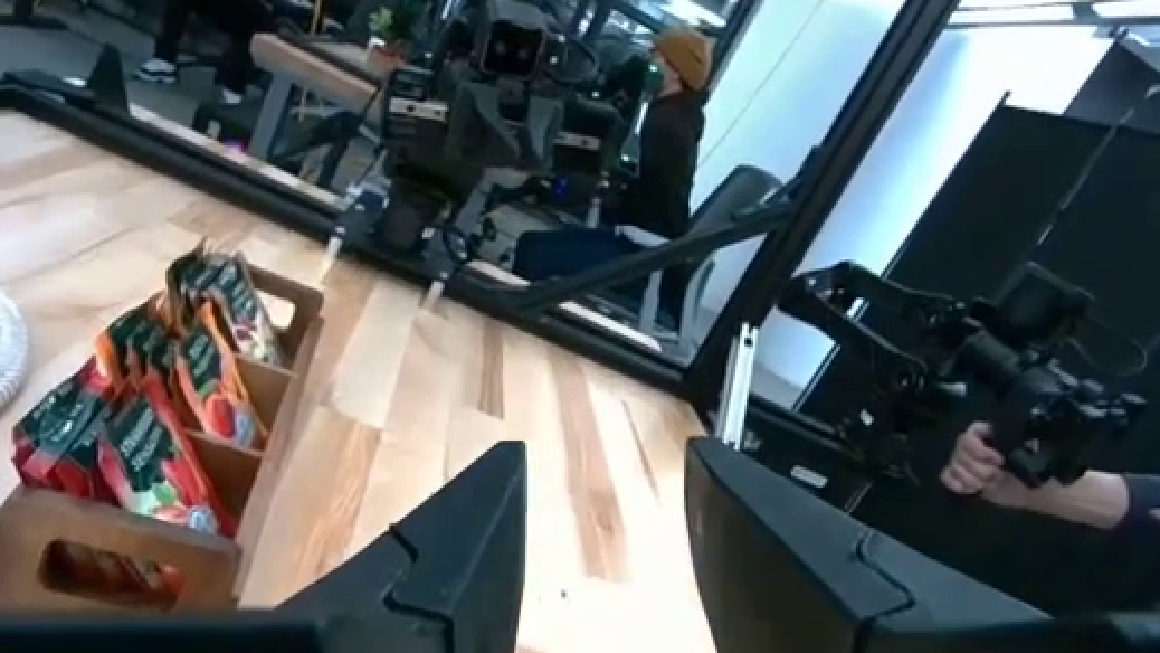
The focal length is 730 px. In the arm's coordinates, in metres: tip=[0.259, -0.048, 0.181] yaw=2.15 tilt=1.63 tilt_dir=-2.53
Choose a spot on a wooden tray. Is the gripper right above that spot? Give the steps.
Wooden tray: at (45, 522)
Spot straight below the gripper: below the picture
Offset right in the picture ~ -0.115 m
Offset up in the picture ~ 0.092 m
Picture right, in the arm's axes = (cos(yaw), sin(yaw)) = (cos(2.15), sin(2.15)) = (-0.547, 0.837)
Picture up, in the arm's axes = (-sin(yaw), cos(yaw)) = (-0.837, -0.547)
Move = offset right * picture right + offset up * picture up = -0.115 * (-0.547, 0.837) + 0.092 * (-0.837, -0.547) = (-0.014, -0.147) m
Goal = tip + move = (0.259, -0.048) + (-0.014, -0.147) = (0.245, -0.195) m
Distance to move = sqrt((-0.014)**2 + (-0.147)**2) = 0.148 m
Lined up (within 0.02 m)? 0.148 >= 0.02, so no
